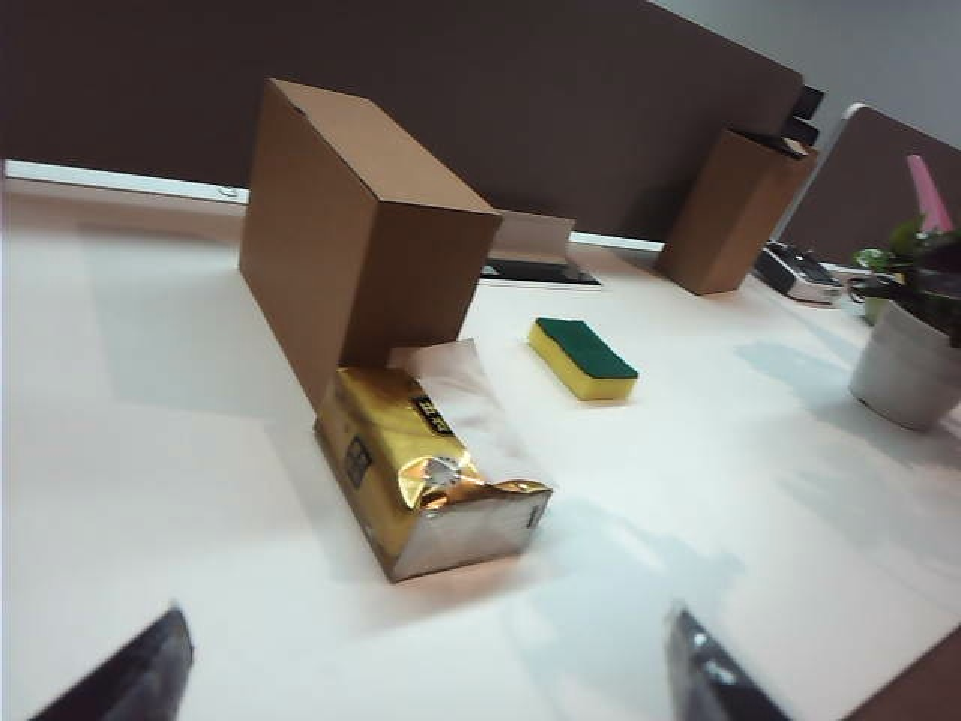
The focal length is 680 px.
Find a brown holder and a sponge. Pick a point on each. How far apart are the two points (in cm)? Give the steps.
Brown holder: at (738, 211), depth: about 103.0 cm
Sponge: at (583, 358), depth: about 66.8 cm
Offset across the image: about 35.9 cm
Depth offset = 103.0 - 66.8 = 36.2 cm
Straight-line distance = sqrt(offset across the image^2 + depth offset^2) = sqrt(35.9^2 + 36.2^2) = 51.0 cm
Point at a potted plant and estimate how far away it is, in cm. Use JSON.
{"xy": [910, 362], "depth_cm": 86.9}
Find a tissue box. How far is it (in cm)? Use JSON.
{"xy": [430, 482], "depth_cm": 38.0}
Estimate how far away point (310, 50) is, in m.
0.691
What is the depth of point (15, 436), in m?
0.381
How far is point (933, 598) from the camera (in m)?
0.573
